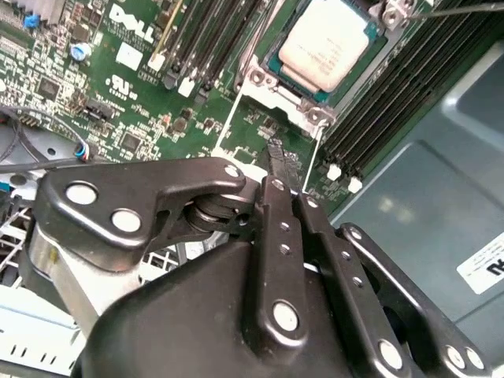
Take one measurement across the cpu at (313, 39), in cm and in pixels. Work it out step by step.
Actual span ≈ 4.6 cm
Edge pixels: (291, 22), (352, 68)
Apparent span = √((352 − 291)² + (68 − 22)²) = 76 px
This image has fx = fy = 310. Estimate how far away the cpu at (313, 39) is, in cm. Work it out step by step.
Distance from the camera = focal length × actual span / apparent span = 310 × 4.6 / 76 = 18.8 cm
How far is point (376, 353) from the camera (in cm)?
6.3
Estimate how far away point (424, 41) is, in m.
0.19
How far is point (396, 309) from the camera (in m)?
0.10
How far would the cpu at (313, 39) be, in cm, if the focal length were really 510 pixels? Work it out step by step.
Distance from the camera = focal length × actual span / apparent span = 510 × 4.6 / 76 = 30.9 cm
